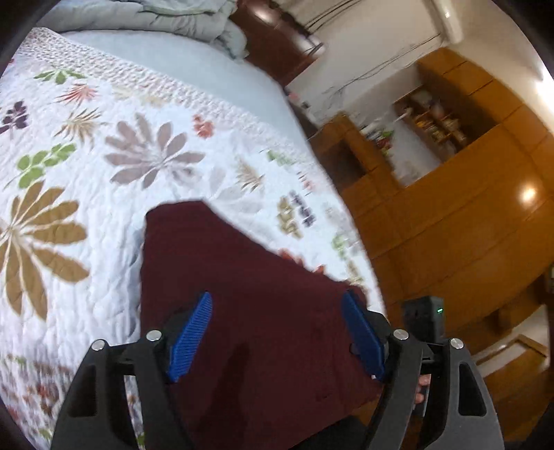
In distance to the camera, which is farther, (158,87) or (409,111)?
(409,111)

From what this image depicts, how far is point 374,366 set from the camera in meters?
0.06

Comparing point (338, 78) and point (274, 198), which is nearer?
point (274, 198)

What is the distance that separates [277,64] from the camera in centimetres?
134.1

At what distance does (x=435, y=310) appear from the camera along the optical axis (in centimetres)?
24.3

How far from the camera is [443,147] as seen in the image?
149.4 cm

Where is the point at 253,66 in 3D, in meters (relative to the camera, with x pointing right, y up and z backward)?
(-0.174, 1.272, -1.217)

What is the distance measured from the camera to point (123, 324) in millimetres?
133

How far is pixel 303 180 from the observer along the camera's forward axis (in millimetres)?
569

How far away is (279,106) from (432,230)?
1283mm

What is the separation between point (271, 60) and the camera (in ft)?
4.26

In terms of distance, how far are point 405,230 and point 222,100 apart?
4.662 feet

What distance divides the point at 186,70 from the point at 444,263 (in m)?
1.70

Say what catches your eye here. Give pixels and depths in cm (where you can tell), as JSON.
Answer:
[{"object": "floral quilt", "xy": [114, 193], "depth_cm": 18.3}, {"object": "grey duvet", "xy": [166, 17]}, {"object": "dark red pants", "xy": [262, 305]}]

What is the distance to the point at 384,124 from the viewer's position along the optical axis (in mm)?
2057

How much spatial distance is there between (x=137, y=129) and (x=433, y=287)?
5.314 feet

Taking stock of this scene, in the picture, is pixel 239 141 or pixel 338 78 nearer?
pixel 239 141

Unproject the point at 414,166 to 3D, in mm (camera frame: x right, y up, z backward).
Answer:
(1506, 758, -1877)
